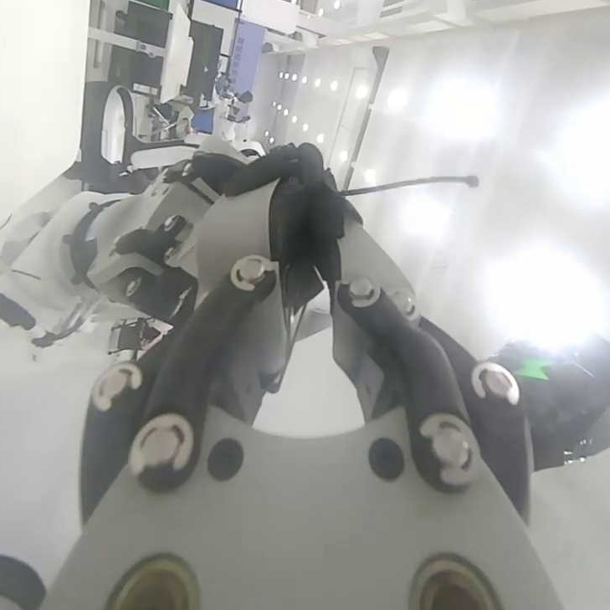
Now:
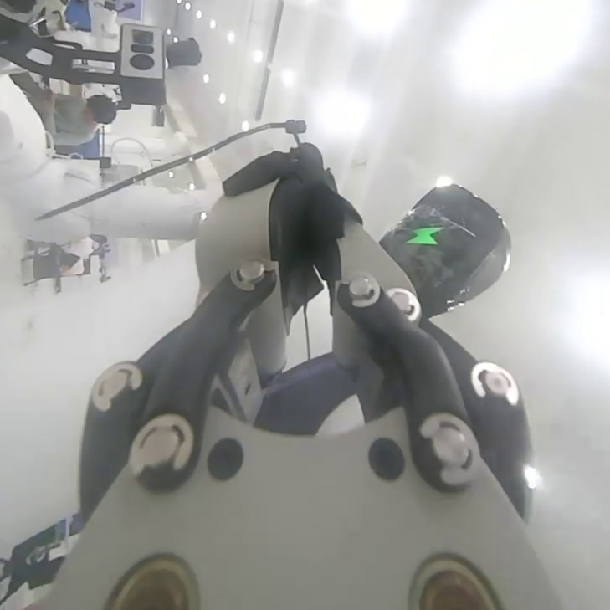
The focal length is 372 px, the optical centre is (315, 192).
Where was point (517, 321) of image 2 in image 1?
out of view
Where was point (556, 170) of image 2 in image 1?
out of view
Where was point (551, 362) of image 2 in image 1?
out of view
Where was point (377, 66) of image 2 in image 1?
[462, 169]
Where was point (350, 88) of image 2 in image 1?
[432, 189]
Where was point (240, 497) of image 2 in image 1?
on the gripper
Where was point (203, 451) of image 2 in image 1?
on the gripper
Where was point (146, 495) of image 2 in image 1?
on the gripper
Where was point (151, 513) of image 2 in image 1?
on the gripper
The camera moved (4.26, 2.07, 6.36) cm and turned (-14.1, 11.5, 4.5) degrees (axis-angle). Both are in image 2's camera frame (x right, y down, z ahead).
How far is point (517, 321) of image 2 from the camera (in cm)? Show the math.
Match in image 1: out of view, so can't triangulate
Depth ~ 420.2 cm
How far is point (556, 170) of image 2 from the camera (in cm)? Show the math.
Match in image 1: out of view, so can't triangulate
Depth ~ 378.0 cm
